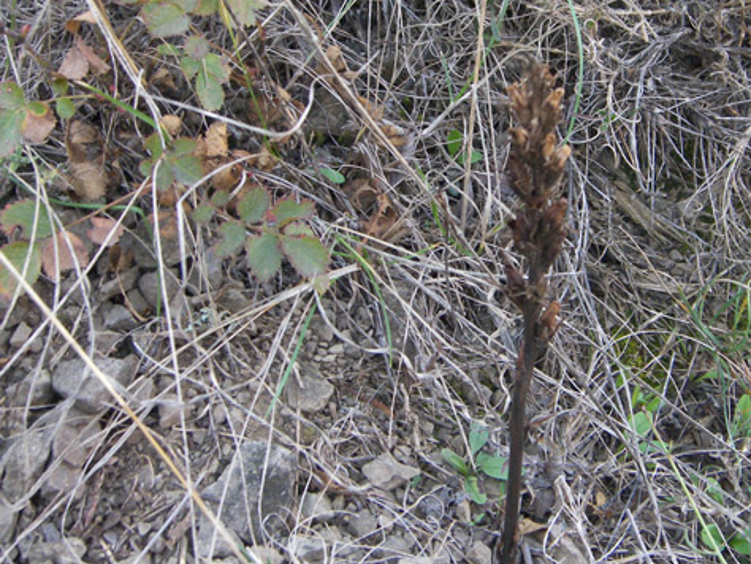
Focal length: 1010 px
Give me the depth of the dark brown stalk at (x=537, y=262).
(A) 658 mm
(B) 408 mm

(B)

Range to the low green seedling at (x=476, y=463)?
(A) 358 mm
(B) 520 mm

(B)

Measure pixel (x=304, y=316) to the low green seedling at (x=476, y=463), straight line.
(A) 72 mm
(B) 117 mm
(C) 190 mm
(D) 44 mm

(B)

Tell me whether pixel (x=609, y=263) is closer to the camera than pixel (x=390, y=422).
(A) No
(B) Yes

(A)

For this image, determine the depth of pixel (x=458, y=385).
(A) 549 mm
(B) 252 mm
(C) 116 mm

(A)

